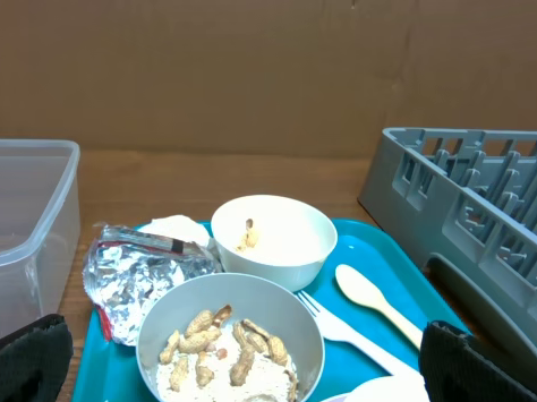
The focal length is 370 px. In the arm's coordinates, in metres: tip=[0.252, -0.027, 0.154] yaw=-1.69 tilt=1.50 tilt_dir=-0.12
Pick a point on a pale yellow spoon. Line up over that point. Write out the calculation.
Pale yellow spoon: at (357, 288)
Where the gripper would land: below the picture
Error right in the picture ≈ 0.118 m
Error up in the picture ≈ 0.191 m
Picture right, in the arm's axes = (cos(yaw), sin(yaw)) = (cos(-1.69), sin(-1.69)) = (-0.119, -0.993)
Picture up, in the arm's axes = (-sin(yaw), cos(yaw)) = (0.993, -0.119)
Move = error right · picture right + error up · picture up = 0.118 · (-0.119, -0.993) + 0.191 · (0.993, -0.119) = (0.176, -0.140) m
New position = tip + move = (0.252, -0.027) + (0.176, -0.140) = (0.428, -0.167) m
Distance to move = √(0.176² + (-0.140)²) = 0.225 m
Lined up before the move (within 0.02 m)? 0.225 ≥ 0.02, so no
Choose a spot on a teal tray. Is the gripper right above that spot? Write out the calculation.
Teal tray: at (111, 384)
Where the gripper would land: below the picture
Error right in the picture ≈ -0.076 m
Error up in the picture ≈ 0.090 m
Picture right, in the arm's axes = (cos(yaw), sin(yaw)) = (cos(-1.69), sin(-1.69)) = (-0.119, -0.993)
Picture up, in the arm's axes = (-sin(yaw), cos(yaw)) = (0.993, -0.119)
Move = error right · picture right + error up · picture up = -0.076 · (-0.119, -0.993) + 0.090 · (0.993, -0.119) = (0.098, 0.065) m
New position = tip + move = (0.252, -0.027) + (0.098, 0.065) = (0.350, 0.038) m
Distance to move = √(0.098² + 0.065²) = 0.118 m
Lined up (within 0.02 m)? 0.118 ≥ 0.02, so no
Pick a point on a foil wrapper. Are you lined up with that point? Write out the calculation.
Foil wrapper: at (138, 264)
Where the gripper would land: below the picture
Error right in the picture ≈ -0.074 m
Error up in the picture ≈ 0.162 m
Picture right, in the arm's axes = (cos(yaw), sin(yaw)) = (cos(-1.69), sin(-1.69)) = (-0.119, -0.993)
Picture up, in the arm's axes = (-sin(yaw), cos(yaw)) = (0.993, -0.119)
Move = error right · picture right + error up · picture up = -0.074 · (-0.119, -0.993) + 0.162 · (0.993, -0.119) = (0.170, 0.054) m
New position = tip + move = (0.252, -0.027) + (0.170, 0.054) = (0.422, 0.027) m
Distance to move = √(0.170² + 0.054²) = 0.178 m
Lined up (within 0.02 m)? 0.178 ≥ 0.02, so no
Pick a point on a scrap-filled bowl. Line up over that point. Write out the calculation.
Scrap-filled bowl: at (262, 304)
Where the gripper would land: below the picture
Error right in the picture ≈ 0.025 m
Error up in the picture ≈ 0.143 m
Picture right, in the arm's axes = (cos(yaw), sin(yaw)) = (cos(-1.69), sin(-1.69)) = (-0.119, -0.993)
Picture up, in the arm's axes = (-sin(yaw), cos(yaw)) = (0.993, -0.119)
Move = error right · picture right + error up · picture up = 0.025 · (-0.119, -0.993) + 0.143 · (0.993, -0.119) = (0.139, -0.042) m
New position = tip + move = (0.252, -0.027) + (0.139, -0.042) = (0.391, -0.069) m
Distance to move = √(0.139² + (-0.042)²) = 0.145 m
Lined up before the move (within 0.02 m)? 0.145 ≥ 0.02, so no
